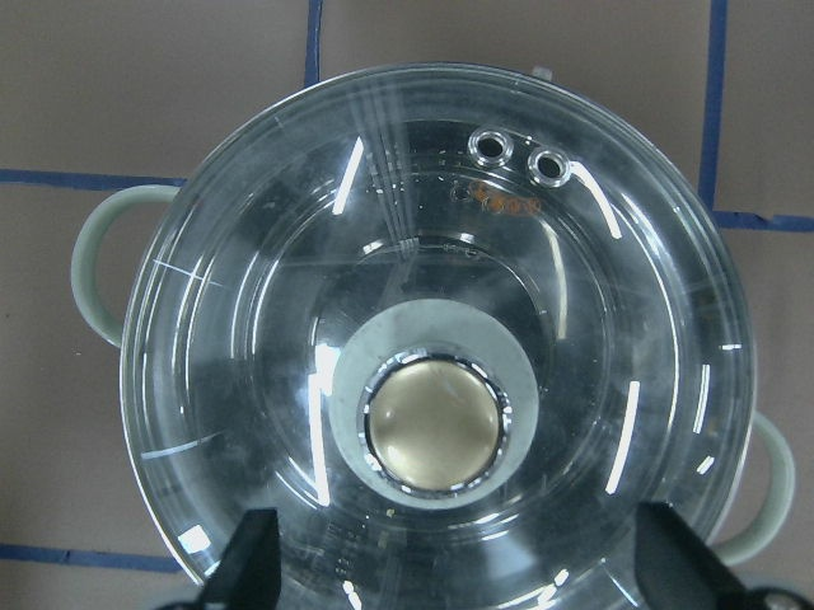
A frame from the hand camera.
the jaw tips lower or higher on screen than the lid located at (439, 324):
Lower.
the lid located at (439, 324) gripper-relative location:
Left by 0.2 centimetres / up by 4.8 centimetres / forward by 3.3 centimetres.
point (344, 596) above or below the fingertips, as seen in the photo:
Below.
